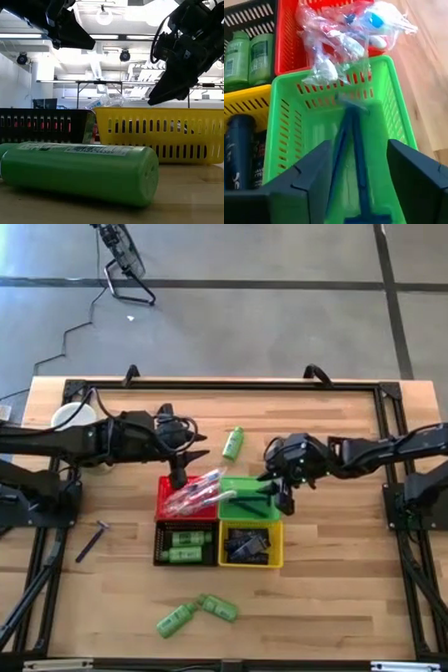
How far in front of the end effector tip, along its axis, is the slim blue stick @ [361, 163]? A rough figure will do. about 6 centimetres
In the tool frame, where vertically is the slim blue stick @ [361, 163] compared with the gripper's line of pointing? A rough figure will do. down 5 centimetres
